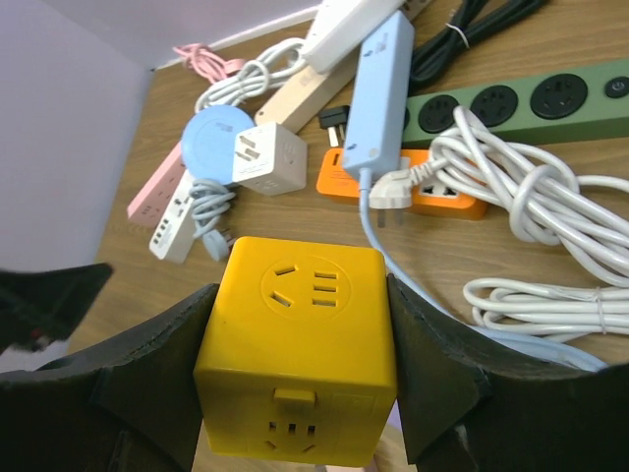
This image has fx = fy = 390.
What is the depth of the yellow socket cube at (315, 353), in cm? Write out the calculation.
Real size ≈ 5.7 cm
Edges: (202, 343), (394, 361)
Size in the image = √((394 - 202)² + (361 - 343)²) = 193 px
Depth = focal length × real size / size in the image = 390 × 5.7 / 193 = 11.5 cm
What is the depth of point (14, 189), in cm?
64.4
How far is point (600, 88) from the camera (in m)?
0.268
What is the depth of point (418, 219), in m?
0.353
